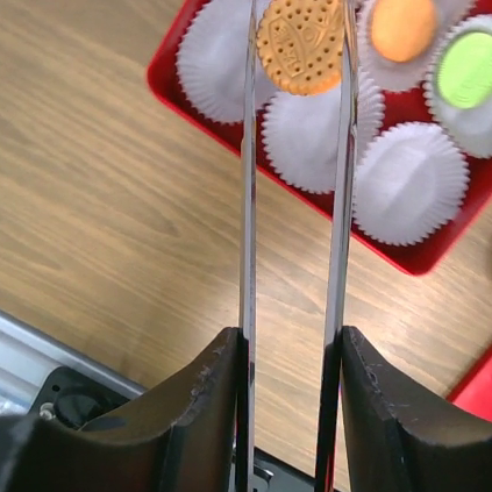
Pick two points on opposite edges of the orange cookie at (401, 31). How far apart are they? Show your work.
Physical size ≈ 4.2 cm
Edges: (370, 31), (436, 31)
Size in the image = 436 - 370 = 66 px
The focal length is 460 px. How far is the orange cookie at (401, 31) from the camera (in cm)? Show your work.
Distance from the camera = focal length · physical size / size in the image = 460 · 4.2 / 66 = 29.3 cm
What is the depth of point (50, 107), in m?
0.304
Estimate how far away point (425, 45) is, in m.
0.280
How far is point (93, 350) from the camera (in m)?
0.356
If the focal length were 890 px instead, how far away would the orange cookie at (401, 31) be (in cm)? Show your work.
Distance from the camera = focal length · physical size / size in the image = 890 · 4.2 / 66 = 56.6 cm
